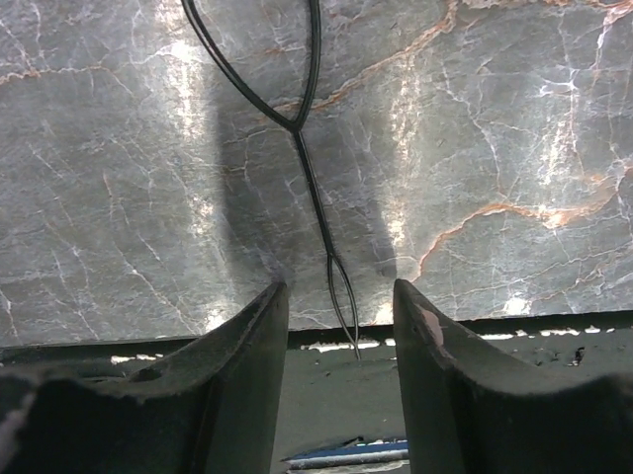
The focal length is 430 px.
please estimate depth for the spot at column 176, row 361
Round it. 8 cm
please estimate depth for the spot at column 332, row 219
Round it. 14 cm
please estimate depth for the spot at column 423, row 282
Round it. 16 cm
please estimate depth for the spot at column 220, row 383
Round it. 7 cm
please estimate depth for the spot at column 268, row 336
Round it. 10 cm
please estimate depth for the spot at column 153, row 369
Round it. 8 cm
